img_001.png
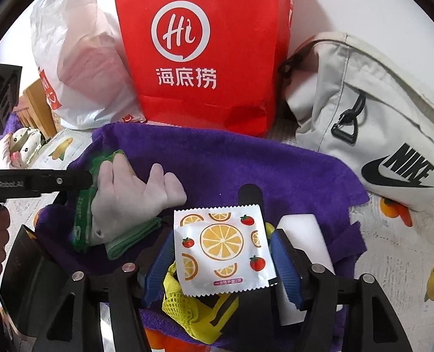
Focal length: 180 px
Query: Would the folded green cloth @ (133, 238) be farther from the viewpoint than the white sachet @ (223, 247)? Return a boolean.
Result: True
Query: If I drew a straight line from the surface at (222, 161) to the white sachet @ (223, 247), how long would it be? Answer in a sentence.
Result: A straight line from the surface at (222, 161) to the white sachet @ (223, 247) would be 5.2 inches long.
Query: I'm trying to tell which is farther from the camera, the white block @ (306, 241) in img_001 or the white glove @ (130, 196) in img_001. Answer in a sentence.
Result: As for the white block @ (306, 241) in img_001 and the white glove @ (130, 196) in img_001, the farther away is the white glove.
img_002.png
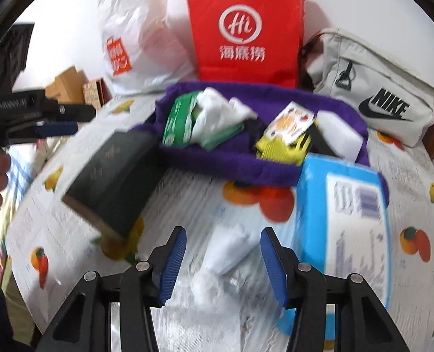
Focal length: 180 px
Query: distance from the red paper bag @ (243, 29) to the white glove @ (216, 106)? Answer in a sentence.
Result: The straight-line distance between the red paper bag @ (243, 29) and the white glove @ (216, 106) is 7.8 inches.
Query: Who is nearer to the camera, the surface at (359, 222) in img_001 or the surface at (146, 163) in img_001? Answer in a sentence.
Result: From the camera's viewpoint, the closer of the surface at (359, 222) in img_001 and the surface at (146, 163) in img_001 is the surface at (359, 222) in img_001.
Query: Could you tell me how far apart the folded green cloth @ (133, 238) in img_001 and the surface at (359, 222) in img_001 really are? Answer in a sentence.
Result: As the crow flies, the folded green cloth @ (133, 238) in img_001 to the surface at (359, 222) in img_001 is 8.4 inches.
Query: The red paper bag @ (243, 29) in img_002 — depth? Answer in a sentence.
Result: The camera depth at the red paper bag @ (243, 29) in img_002 is 10.6 inches.
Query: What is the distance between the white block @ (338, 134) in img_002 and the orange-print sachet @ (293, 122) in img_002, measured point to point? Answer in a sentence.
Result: The segment joining the white block @ (338, 134) in img_002 and the orange-print sachet @ (293, 122) in img_002 has a length of 2.4 inches.
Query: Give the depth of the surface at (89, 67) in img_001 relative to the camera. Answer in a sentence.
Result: The camera depth at the surface at (89, 67) in img_001 is 8.3 inches.
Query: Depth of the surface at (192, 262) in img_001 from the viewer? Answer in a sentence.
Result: Looking through the camera, the surface at (192, 262) in img_001 is about 4.2 inches away.
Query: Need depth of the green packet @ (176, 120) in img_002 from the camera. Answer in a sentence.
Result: The distance between the lens and the green packet @ (176, 120) in img_002 is 10.8 inches.
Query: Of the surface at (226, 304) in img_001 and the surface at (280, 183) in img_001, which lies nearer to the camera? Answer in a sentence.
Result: Between the surface at (226, 304) in img_001 and the surface at (280, 183) in img_001, the one closer to the camera is the surface at (226, 304) in img_001.
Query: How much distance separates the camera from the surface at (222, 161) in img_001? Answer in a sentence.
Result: The surface at (222, 161) in img_001 has a depth from the camera of 8.9 inches.
